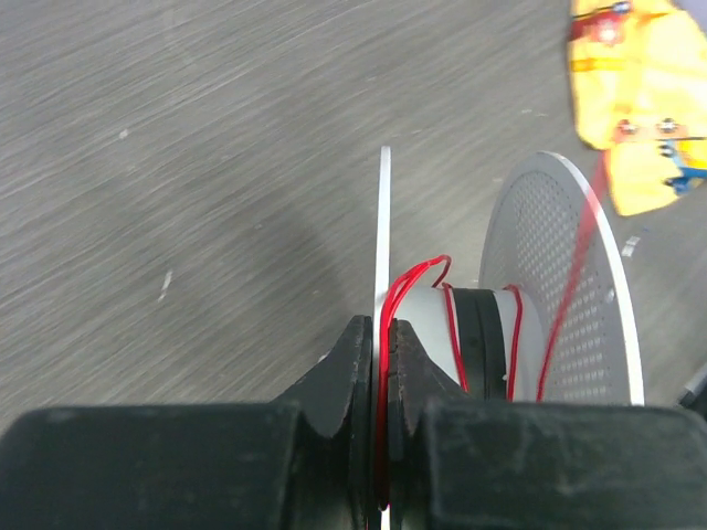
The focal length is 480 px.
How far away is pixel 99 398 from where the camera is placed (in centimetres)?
34.6

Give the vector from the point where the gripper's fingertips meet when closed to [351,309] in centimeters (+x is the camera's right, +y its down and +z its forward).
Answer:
(-0.8, 1.9, 25.1)

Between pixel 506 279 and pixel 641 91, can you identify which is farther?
pixel 641 91

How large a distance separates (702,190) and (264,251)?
49.6 cm

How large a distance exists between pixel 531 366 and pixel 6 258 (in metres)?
0.36

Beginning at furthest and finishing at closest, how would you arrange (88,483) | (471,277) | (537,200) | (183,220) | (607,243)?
(471,277) > (183,220) > (537,200) > (607,243) > (88,483)

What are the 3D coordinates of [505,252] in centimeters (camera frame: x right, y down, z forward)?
(6.9, -0.6, 21.3)

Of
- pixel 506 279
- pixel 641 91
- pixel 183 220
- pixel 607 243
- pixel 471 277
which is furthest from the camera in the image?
pixel 641 91

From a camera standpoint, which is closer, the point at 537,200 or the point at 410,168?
the point at 537,200

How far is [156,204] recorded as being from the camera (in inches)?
14.89

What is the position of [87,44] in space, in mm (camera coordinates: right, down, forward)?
(-208, -173, 387)

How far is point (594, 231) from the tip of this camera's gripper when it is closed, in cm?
7.1

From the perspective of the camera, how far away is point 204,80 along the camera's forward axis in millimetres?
405

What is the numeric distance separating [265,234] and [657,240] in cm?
41.2

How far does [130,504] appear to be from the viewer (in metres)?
0.03

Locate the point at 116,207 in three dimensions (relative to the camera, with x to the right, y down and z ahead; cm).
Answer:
(-17.8, -4.4, 37.1)

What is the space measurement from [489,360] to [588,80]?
43.4cm

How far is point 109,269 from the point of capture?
1.189ft

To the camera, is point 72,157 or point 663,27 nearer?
point 72,157

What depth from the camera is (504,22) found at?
491 millimetres

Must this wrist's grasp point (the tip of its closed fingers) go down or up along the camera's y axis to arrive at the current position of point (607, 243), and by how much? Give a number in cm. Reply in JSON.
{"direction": "up", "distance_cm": 2.5}

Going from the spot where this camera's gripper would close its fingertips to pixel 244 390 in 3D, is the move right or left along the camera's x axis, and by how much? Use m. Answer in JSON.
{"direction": "left", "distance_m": 0.090}

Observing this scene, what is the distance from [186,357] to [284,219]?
0.432 feet

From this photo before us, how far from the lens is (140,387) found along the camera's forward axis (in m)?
0.35

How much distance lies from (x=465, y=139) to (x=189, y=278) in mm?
280

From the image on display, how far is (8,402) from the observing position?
33.4cm

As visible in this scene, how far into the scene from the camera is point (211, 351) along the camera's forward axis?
369mm
